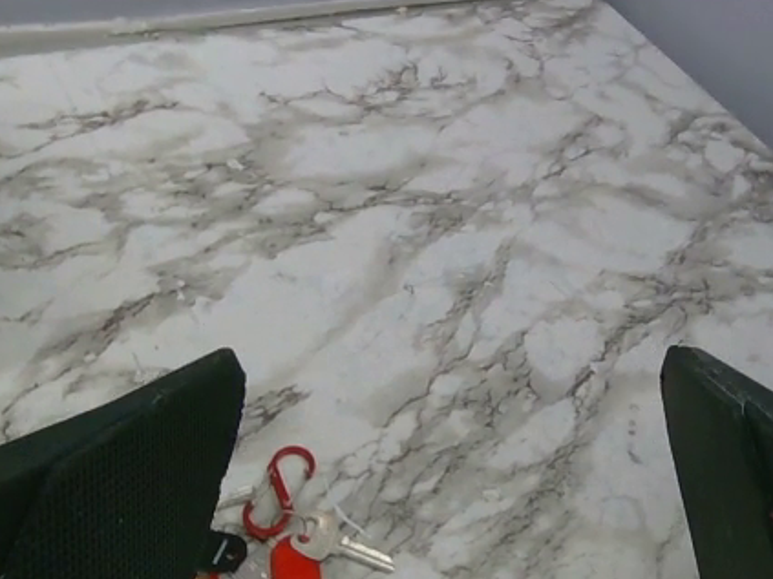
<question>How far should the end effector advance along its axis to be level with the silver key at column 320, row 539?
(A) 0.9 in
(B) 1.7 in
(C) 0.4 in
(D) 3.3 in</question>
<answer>B</answer>
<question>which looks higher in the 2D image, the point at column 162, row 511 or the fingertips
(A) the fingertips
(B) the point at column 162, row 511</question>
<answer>A</answer>
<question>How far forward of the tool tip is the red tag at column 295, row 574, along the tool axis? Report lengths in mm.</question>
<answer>26 mm</answer>
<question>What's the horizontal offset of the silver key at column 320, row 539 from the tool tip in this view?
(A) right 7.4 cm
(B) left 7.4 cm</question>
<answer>B</answer>
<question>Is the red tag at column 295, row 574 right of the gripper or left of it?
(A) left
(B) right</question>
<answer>A</answer>
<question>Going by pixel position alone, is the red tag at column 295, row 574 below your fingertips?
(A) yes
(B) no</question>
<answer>A</answer>
